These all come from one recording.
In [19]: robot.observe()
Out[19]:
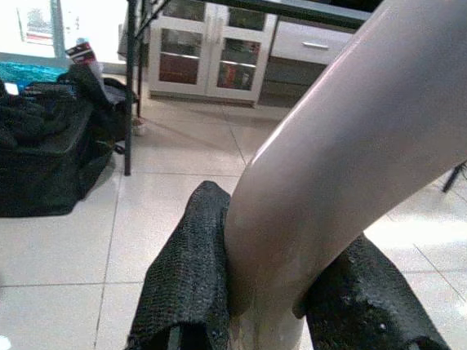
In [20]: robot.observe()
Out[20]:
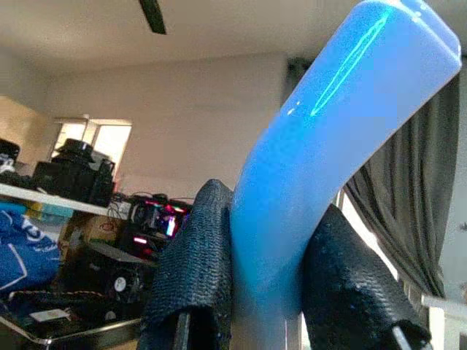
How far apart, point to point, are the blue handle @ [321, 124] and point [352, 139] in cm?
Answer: 0.8 centimeters
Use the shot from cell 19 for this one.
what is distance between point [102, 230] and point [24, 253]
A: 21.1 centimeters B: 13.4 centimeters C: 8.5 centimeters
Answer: A: 21.1 centimeters
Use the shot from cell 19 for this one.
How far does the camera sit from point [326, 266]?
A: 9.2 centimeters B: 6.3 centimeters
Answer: B: 6.3 centimeters
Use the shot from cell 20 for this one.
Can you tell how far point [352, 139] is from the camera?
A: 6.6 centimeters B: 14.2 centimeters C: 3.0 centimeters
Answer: A: 6.6 centimeters
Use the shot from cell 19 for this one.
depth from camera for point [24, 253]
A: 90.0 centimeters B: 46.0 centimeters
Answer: A: 90.0 centimeters
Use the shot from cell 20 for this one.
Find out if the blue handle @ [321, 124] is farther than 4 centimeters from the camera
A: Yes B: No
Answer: A: Yes
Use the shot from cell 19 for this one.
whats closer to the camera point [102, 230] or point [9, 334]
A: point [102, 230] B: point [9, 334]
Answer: B: point [9, 334]
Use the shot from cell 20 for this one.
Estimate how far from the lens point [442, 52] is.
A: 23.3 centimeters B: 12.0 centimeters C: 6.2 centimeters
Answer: C: 6.2 centimeters
